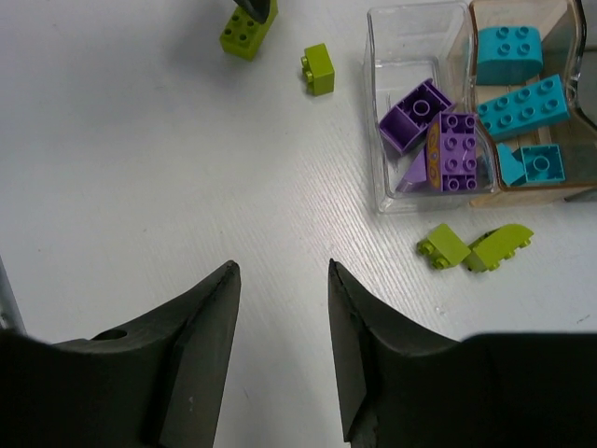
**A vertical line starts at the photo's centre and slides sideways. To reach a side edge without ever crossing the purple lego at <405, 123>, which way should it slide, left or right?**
left

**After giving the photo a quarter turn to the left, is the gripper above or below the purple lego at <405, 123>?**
below

